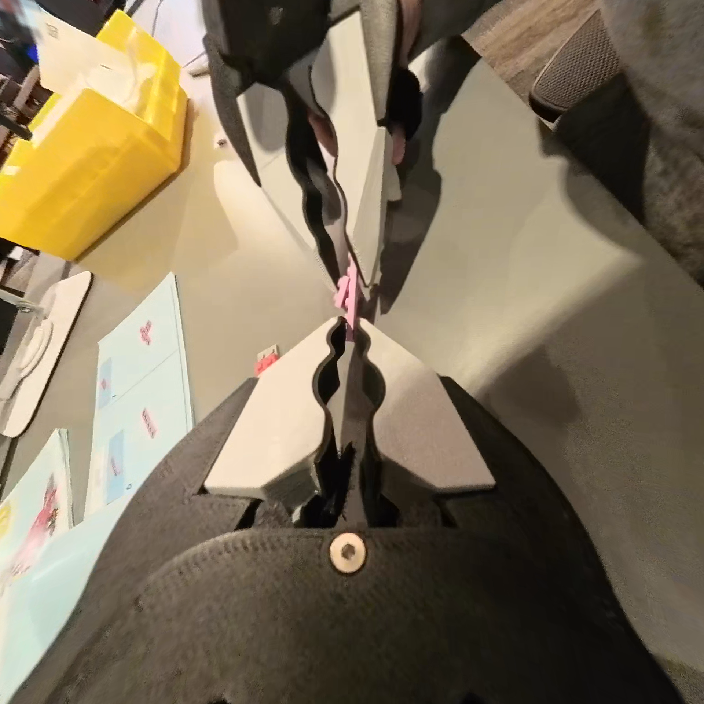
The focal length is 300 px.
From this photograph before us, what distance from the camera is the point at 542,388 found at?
0.393ft

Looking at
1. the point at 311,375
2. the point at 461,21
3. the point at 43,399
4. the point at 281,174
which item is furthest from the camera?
the point at 43,399

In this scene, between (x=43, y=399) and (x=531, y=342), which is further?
(x=43, y=399)

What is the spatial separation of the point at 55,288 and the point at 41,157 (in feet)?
0.676

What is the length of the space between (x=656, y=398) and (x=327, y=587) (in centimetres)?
12.5

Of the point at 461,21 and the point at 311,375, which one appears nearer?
the point at 311,375

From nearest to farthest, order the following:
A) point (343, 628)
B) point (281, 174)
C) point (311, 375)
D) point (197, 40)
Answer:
point (343, 628)
point (311, 375)
point (281, 174)
point (197, 40)

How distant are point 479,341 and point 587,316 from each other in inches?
1.65

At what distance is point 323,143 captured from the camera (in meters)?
0.179

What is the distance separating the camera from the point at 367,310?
0.568 feet

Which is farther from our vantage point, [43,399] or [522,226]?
[43,399]

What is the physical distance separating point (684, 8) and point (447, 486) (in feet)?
0.494

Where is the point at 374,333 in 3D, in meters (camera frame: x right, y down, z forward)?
(0.009, -0.007, 0.119)

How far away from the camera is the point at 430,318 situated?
0.501 feet

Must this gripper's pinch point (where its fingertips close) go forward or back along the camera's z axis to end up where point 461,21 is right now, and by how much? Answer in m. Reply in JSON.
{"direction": "forward", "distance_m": 0.032}

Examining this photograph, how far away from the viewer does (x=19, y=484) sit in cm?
30.3

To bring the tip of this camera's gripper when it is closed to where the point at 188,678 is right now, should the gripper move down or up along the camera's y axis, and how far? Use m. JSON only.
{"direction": "down", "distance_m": 0.057}

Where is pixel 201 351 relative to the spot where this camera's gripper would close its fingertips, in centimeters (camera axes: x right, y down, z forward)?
(-12.0, 1.4, 8.3)

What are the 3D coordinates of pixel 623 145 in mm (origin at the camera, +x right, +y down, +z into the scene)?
(135, -103, 147)

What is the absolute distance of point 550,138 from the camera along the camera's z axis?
154mm

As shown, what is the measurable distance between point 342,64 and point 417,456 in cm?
15.3

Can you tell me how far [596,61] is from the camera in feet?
0.825

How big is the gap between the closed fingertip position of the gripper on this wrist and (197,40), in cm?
77.8

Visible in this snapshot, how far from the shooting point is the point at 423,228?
0.173 metres

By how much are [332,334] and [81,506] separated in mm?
283

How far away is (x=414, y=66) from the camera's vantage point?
0.225m

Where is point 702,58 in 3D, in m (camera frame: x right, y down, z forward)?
(0.105, -0.088, 0.088)
